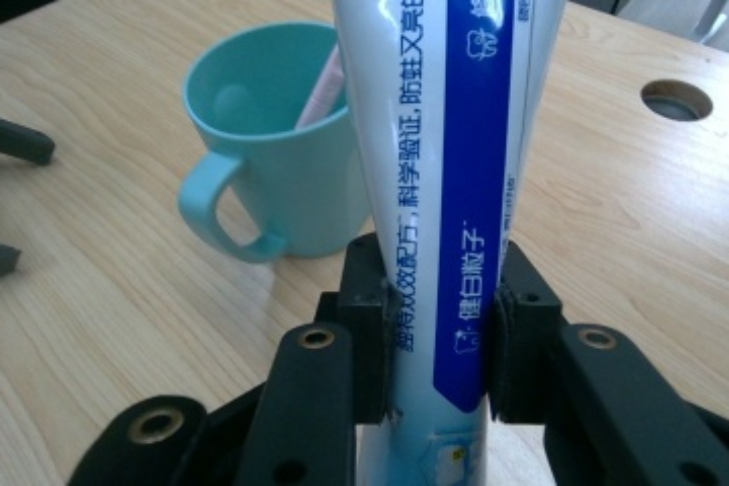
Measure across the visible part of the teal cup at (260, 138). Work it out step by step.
Real size ≈ 11.4 cm
Opposite edges: (240, 34), (283, 254)
Size in pixels = √((283 − 240)² + (254 − 34)²) = 224 px
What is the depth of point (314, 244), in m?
0.247
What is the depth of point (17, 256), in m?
0.253
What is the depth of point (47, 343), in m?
0.236
